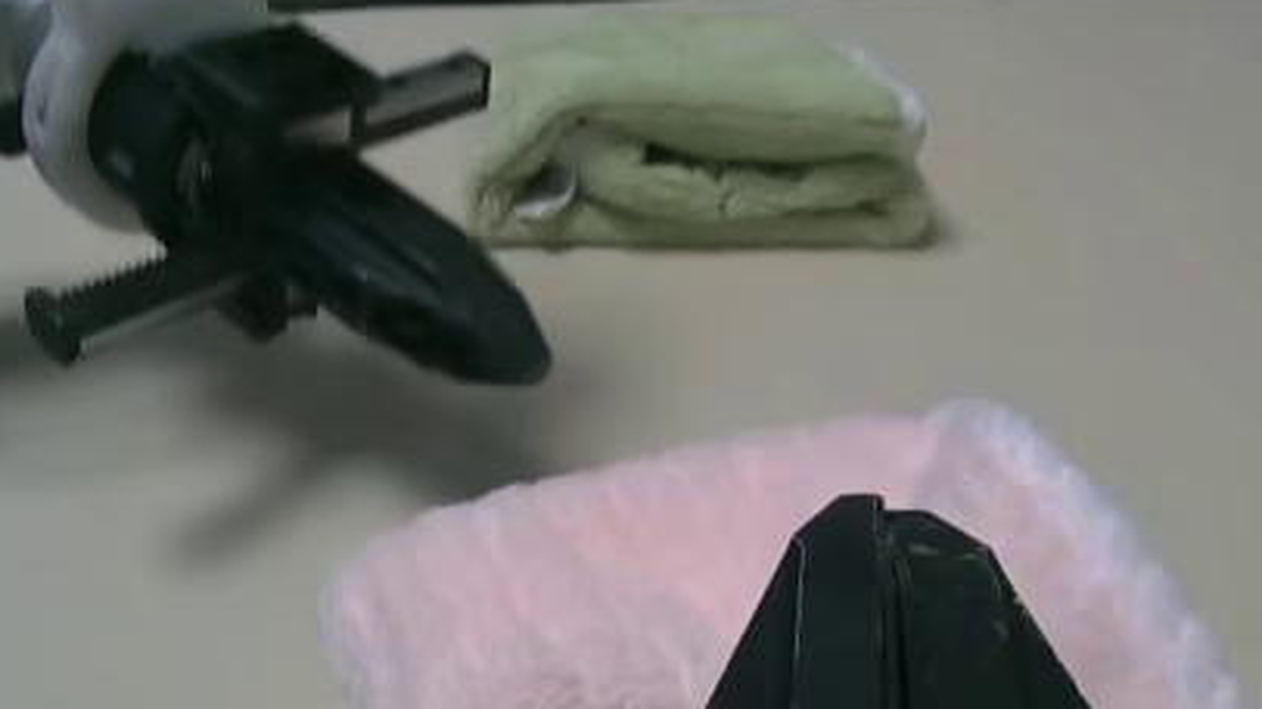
Q1. Can I get the width of the green towel?
(A) 13.4 inches
(B) 6.1 inches
A1. B

Q2. If I'm looking through this camera, how far away is the green towel?
(A) 17.4 inches
(B) 4.6 inches
(C) 9.0 inches
(D) 33.6 inches
A2. A

